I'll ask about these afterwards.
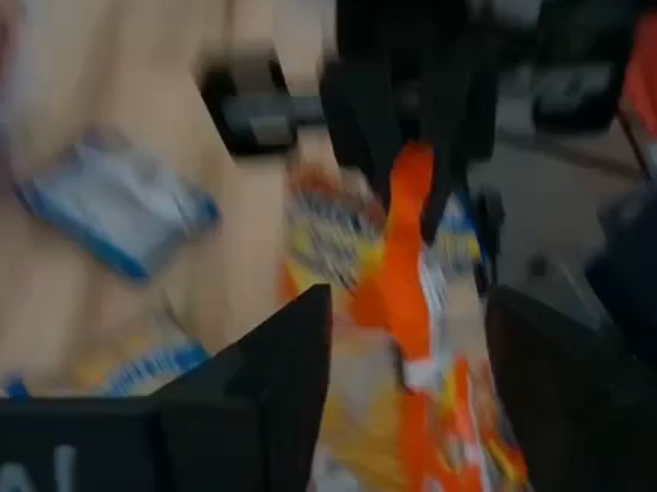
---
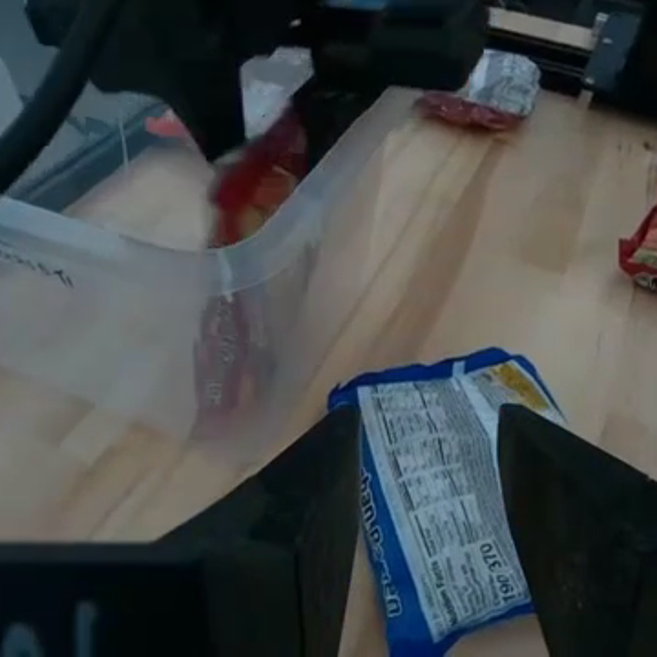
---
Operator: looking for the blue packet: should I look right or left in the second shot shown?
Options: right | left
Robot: right
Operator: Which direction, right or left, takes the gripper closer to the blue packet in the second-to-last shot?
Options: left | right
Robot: left
